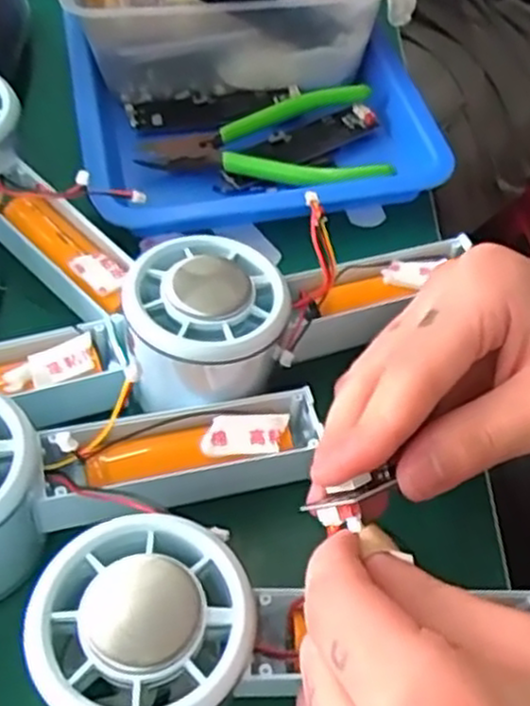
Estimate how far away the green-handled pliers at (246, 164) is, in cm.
37.8
